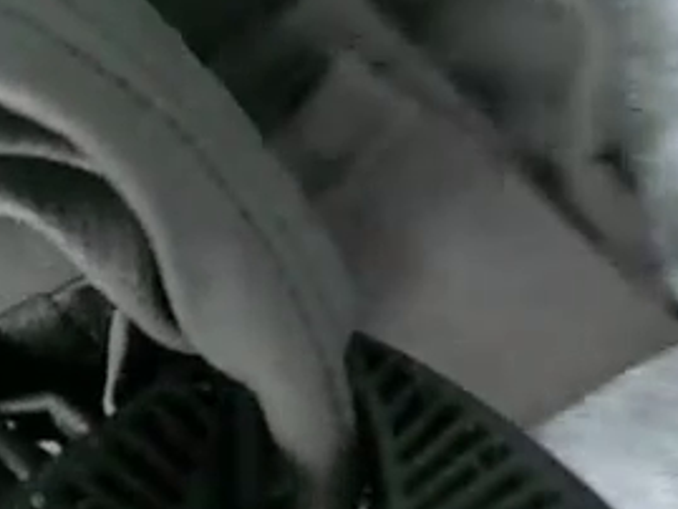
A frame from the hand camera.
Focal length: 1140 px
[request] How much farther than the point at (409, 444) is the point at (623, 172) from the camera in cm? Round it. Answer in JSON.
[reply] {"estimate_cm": 9}
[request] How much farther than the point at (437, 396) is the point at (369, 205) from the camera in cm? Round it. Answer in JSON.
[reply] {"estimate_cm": 8}
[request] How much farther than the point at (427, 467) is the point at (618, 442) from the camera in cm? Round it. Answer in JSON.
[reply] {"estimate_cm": 12}
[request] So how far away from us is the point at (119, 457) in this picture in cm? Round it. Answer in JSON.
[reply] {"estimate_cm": 11}
